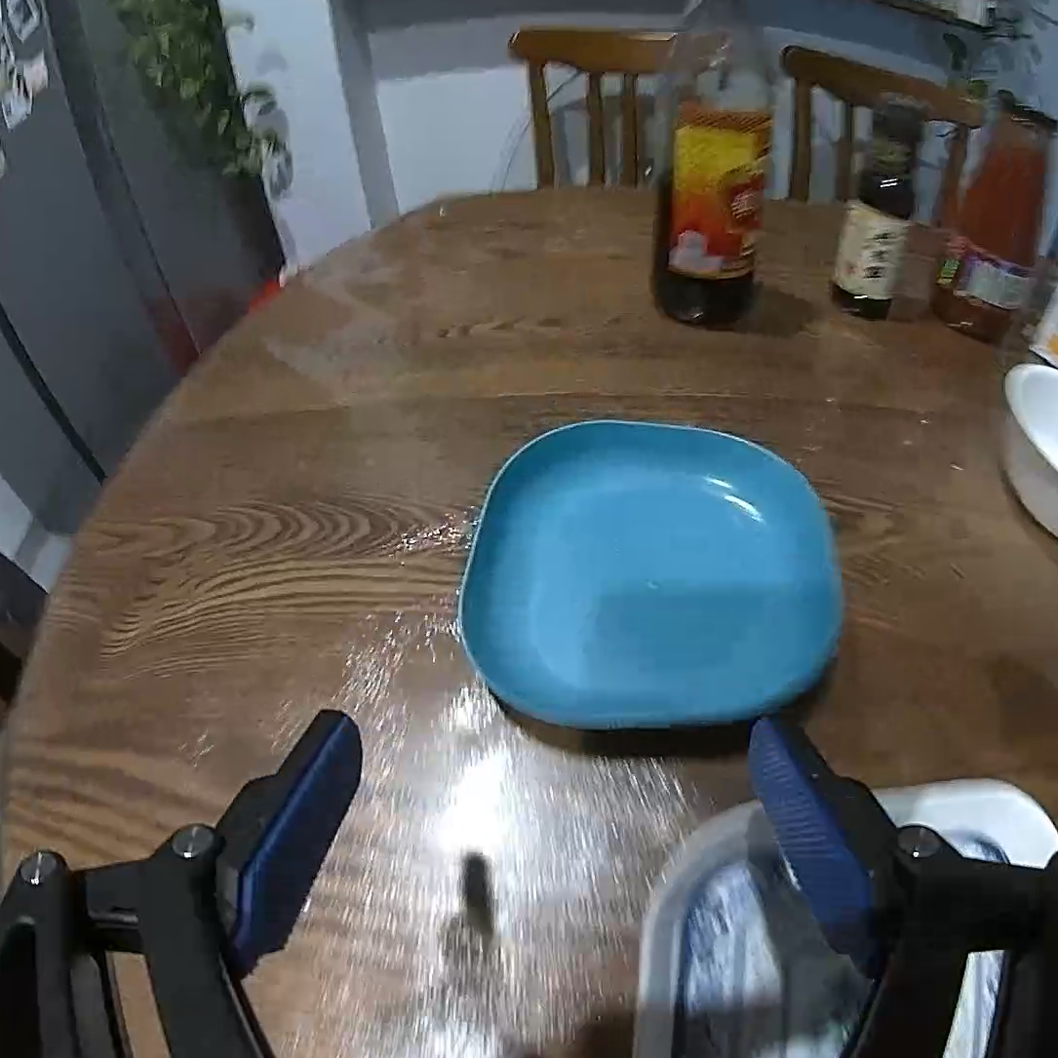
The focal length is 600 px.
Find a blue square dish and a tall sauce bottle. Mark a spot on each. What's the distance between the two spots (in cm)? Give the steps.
Blue square dish: pixel (649, 577), depth ≈ 22.7 cm
Tall sauce bottle: pixel (715, 137), depth ≈ 23.3 cm
Difference across the image ≈ 21.8 cm
Depth difference = 23.3 - 22.7 = 0.6 cm
Straight-line distance = √(difference across the image² + depth difference²) = √(21.8² + 0.6²) = 21.8 cm
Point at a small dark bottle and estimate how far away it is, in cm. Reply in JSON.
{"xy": [872, 243], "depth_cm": 30.0}
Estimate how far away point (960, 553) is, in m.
0.23
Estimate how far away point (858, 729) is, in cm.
19.0
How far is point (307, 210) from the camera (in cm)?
106.0
